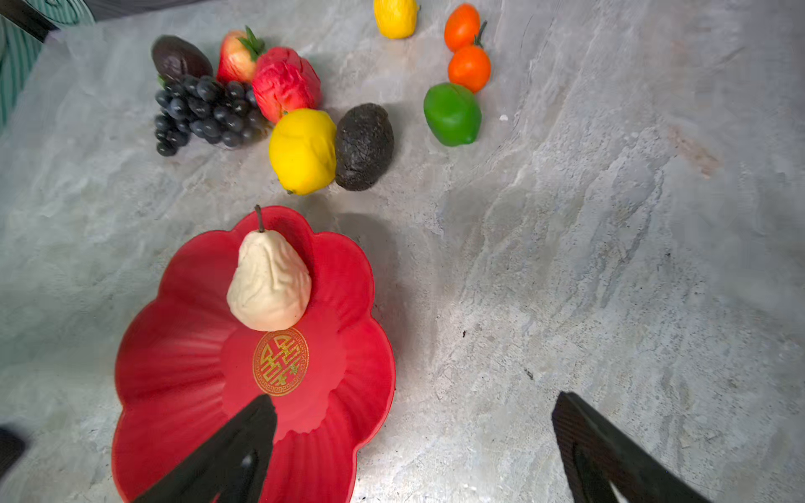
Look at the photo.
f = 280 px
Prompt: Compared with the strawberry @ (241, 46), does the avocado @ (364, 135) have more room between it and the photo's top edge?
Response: yes

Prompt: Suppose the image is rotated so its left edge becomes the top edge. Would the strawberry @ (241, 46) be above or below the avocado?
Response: above

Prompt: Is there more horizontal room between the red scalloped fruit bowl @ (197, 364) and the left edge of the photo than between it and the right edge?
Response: no

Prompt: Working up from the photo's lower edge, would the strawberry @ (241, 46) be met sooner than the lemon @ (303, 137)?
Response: no

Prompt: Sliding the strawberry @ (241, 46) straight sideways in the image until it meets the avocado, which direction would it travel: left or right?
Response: right

